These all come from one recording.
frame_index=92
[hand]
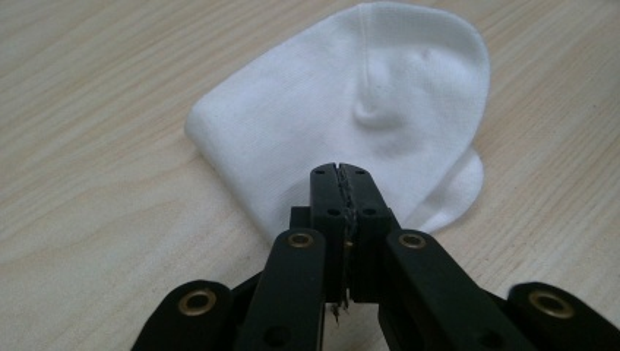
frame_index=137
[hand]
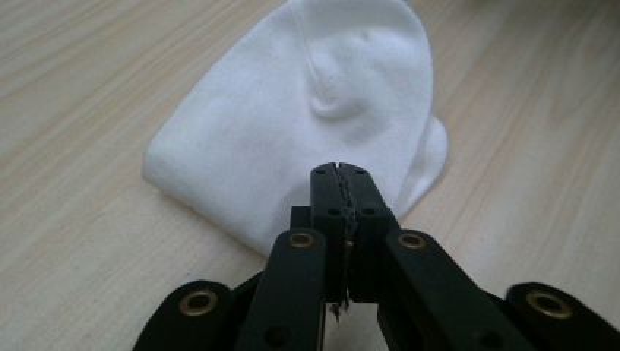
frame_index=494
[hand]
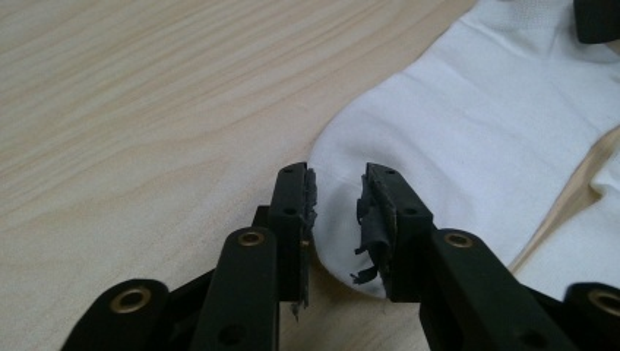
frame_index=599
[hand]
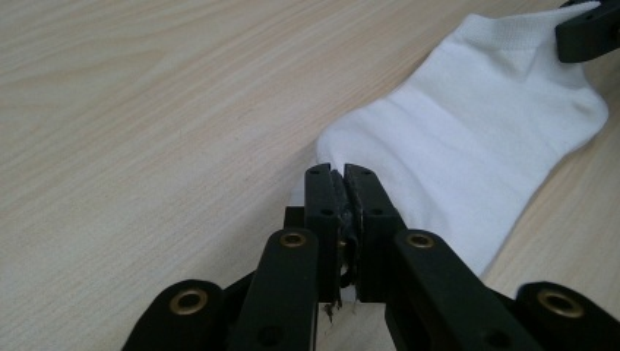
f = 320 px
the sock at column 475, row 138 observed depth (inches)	6
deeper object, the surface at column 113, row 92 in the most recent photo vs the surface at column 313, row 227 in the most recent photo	surface at column 113, row 92 in the most recent photo
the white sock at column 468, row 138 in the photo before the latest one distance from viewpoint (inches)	5
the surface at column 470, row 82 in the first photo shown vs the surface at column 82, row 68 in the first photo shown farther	surface at column 82, row 68 in the first photo shown
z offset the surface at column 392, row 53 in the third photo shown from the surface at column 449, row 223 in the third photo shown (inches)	2
